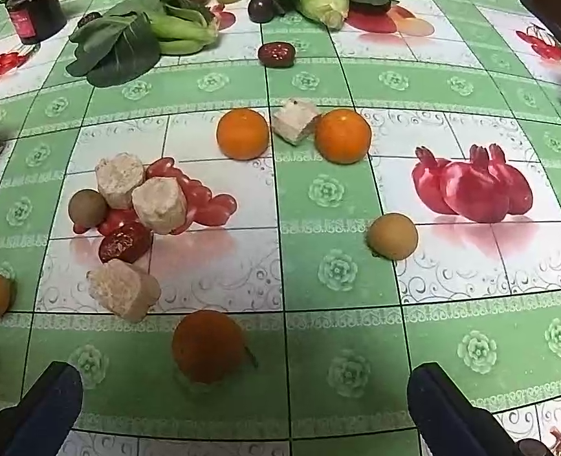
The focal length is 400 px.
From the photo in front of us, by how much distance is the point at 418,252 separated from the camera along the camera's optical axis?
8.07 inches

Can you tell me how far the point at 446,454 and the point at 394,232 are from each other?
0.397 ft

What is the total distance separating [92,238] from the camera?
0.681 ft

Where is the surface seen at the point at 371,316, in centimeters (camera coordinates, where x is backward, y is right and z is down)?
(-18.6, 4.4, 4.2)

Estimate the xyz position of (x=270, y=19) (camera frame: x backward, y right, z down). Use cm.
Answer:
(-32.5, -0.6, -18.9)

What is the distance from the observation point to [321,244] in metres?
0.21

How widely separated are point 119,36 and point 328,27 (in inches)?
7.06

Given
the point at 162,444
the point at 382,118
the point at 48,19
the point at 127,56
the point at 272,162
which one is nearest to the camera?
the point at 162,444

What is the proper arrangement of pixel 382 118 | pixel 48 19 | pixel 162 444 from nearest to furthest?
1. pixel 162 444
2. pixel 382 118
3. pixel 48 19

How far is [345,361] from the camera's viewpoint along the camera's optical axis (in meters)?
0.17

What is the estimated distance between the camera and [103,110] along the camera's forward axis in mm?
265

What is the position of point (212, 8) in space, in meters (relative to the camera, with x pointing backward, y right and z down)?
(-0.348, -0.062, -0.219)

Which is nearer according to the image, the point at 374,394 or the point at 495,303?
the point at 374,394

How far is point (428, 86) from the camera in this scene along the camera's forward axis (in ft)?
0.92

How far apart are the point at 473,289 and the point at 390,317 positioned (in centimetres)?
5.2

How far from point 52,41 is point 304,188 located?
1.070 feet

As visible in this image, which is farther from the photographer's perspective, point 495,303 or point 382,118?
point 382,118

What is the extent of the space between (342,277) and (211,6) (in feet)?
1.00

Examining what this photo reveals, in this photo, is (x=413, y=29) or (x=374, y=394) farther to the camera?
(x=413, y=29)

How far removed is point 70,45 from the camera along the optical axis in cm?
32.6

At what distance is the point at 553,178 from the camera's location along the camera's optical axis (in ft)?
0.78

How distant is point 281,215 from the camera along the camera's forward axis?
0.21 meters

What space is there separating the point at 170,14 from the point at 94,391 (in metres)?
0.30
